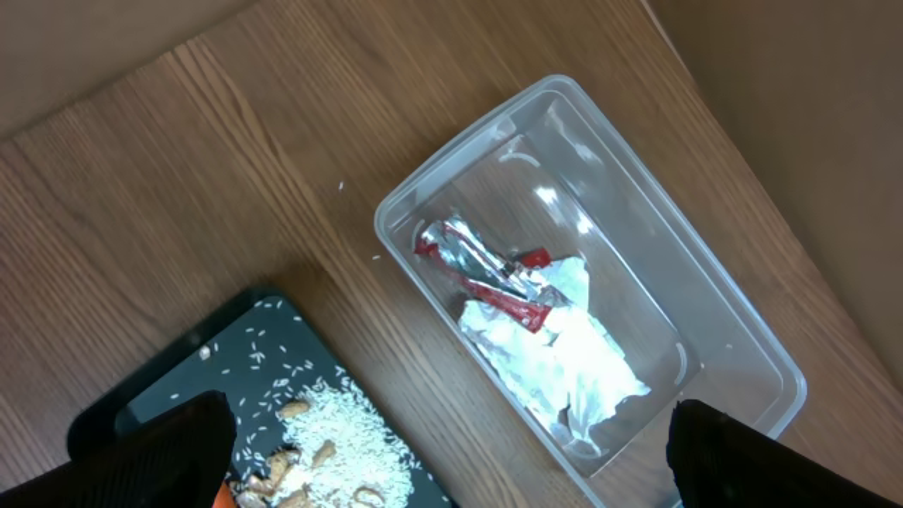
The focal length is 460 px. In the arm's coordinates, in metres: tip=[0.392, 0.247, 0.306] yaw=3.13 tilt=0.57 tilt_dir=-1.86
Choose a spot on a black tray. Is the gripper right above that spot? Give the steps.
Black tray: pixel (177, 376)
Going straight down, the gripper lands at: (389, 323)
Offset right in the image ≈ -0.173 m
Offset up in the image ≈ -0.043 m
Image right, in the arm's axes = (cos(yaw), sin(yaw)) = (cos(3.13), sin(3.13)) = (-1.000, 0.012)
Image up, in the arm's axes = (-sin(yaw), cos(yaw)) = (-0.012, -1.000)
Move = offset right * image right + offset up * image up = -0.173 * (-1.000, 0.012) + (-0.043) * (-0.012, -1.000) = (0.174, 0.041) m
Target = tip + move = (0.392, 0.247) + (0.174, 0.041) = (0.566, 0.288) m
Distance to move = sqrt(0.174^2 + 0.041^2) = 0.179 m
Lined up (within 0.02 m)? 0.179 >= 0.02, so no
